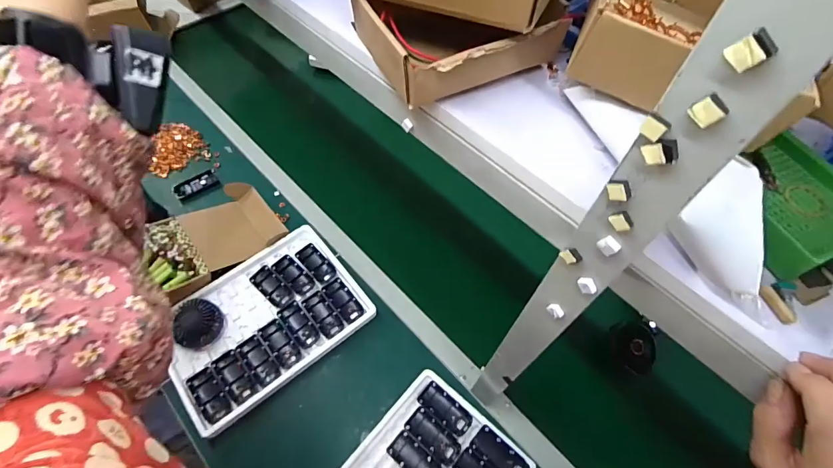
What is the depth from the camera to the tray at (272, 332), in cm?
73.5
